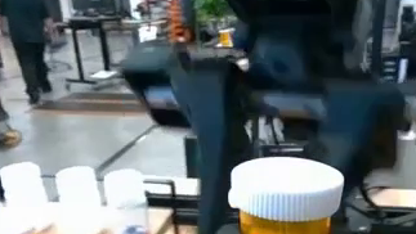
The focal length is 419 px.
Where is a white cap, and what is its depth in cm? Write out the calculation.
Pixel: (283, 188)
Edges: (230, 184), (341, 193)
Apparent size = sqrt((341 - 230)**2 + (193 - 184)**2) = 111 px
Real size ~ 2.6 cm
Depth = focal length * real size / apparent size = 419 * 2.6 / 111 = 9.8 cm
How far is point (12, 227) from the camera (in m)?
0.28
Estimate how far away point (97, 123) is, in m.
4.25
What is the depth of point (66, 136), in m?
3.93
